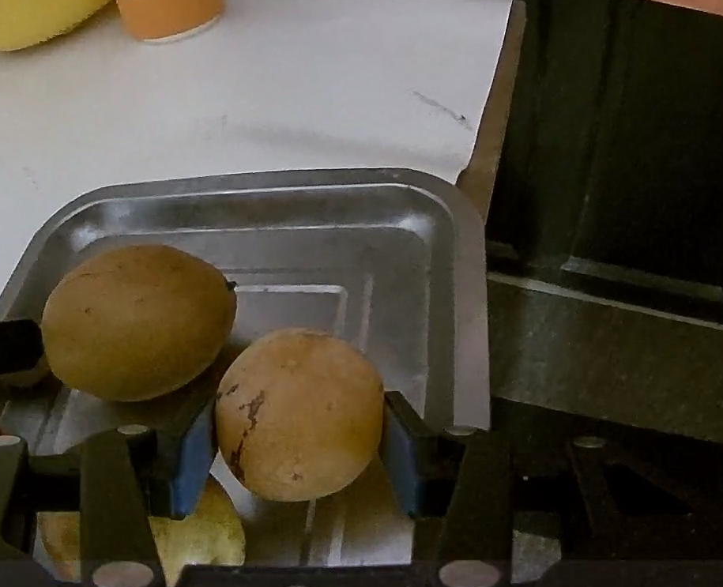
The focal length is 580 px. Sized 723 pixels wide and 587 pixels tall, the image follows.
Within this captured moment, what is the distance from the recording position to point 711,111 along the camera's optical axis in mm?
638

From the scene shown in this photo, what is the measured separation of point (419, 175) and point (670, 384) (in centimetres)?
80.4

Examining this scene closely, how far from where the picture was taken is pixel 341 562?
0.163 m

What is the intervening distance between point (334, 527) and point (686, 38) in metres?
0.679

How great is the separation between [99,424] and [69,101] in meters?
0.248

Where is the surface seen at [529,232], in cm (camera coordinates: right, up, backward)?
(27.2, 9.5, -92.4)

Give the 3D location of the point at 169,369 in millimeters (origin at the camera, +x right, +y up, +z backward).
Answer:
(-61, -25, -181)

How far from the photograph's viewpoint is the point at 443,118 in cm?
29.9

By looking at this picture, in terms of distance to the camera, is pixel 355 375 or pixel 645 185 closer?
pixel 355 375

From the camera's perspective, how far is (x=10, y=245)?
0.265 m

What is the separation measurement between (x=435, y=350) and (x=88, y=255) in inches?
6.53

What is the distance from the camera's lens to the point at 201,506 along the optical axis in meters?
0.126

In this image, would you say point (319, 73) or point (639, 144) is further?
point (639, 144)

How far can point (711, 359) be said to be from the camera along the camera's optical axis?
869 millimetres

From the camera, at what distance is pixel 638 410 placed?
2.767ft

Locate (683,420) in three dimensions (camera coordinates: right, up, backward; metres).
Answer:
(0.510, -0.202, -0.820)

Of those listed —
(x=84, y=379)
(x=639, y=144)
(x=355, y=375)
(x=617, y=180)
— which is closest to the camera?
(x=355, y=375)

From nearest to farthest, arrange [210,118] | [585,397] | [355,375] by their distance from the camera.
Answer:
[355,375], [210,118], [585,397]

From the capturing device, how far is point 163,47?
374 millimetres

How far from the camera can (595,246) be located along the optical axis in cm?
89.7

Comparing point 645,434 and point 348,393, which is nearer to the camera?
point 348,393

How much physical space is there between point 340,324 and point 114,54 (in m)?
0.296

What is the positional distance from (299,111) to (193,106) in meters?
0.066
